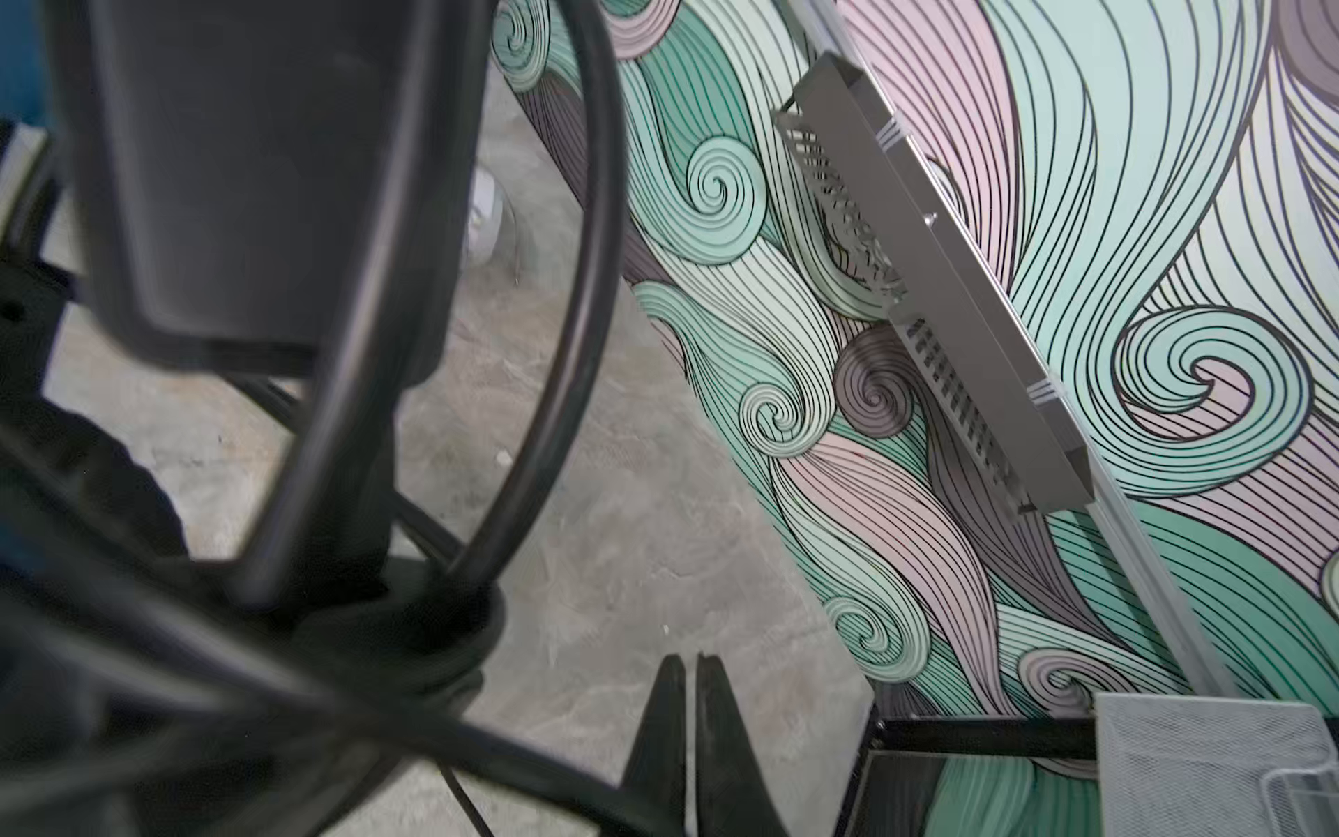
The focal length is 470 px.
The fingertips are 37.0cm off the floor.
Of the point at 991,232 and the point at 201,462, the point at 991,232 is higher.
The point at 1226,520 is 44.8cm above the floor.
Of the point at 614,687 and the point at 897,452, the point at 614,687 is lower.
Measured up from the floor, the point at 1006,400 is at 37.4cm.
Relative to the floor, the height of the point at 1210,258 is 52.5cm.
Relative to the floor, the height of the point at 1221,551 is 43.3cm.
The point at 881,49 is 40.9cm above the floor.
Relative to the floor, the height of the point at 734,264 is 15.2cm.
